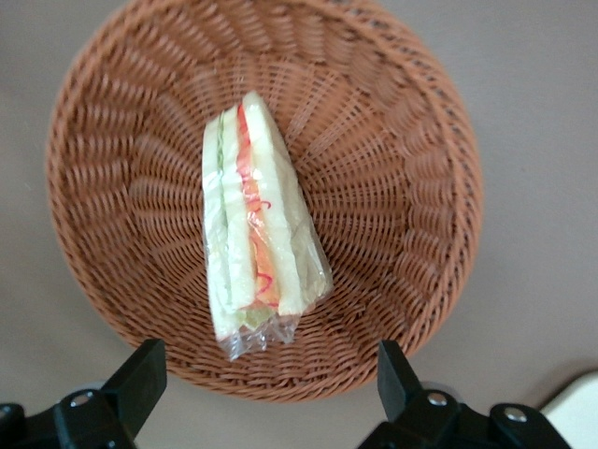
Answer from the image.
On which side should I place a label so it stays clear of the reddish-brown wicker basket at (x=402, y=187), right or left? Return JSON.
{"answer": "left"}

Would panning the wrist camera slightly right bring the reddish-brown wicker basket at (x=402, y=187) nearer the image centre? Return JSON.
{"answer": "yes"}

